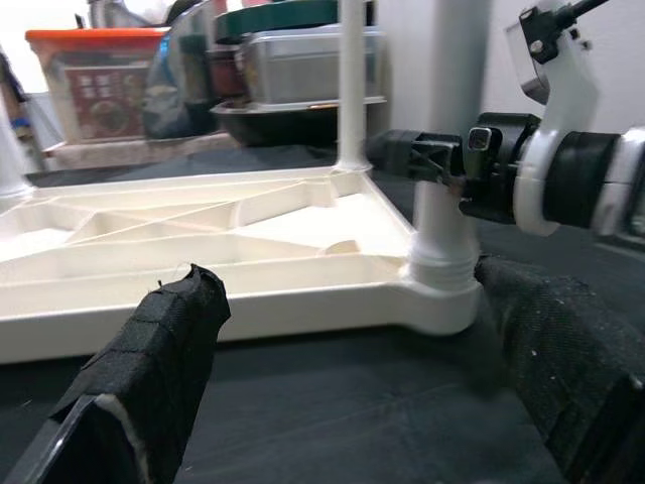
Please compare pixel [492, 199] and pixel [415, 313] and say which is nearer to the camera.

pixel [492, 199]

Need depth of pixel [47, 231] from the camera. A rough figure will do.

approximately 0.44 m

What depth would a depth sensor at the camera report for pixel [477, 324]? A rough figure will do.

approximately 0.26 m

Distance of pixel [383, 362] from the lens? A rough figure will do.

approximately 0.23 m

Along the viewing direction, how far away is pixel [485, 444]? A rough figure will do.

approximately 0.18 m

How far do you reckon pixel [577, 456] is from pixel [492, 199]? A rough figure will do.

approximately 0.16 m

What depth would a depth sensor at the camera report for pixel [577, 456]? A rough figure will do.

approximately 0.07 m

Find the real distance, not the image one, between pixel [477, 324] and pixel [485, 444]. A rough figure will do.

approximately 0.09 m

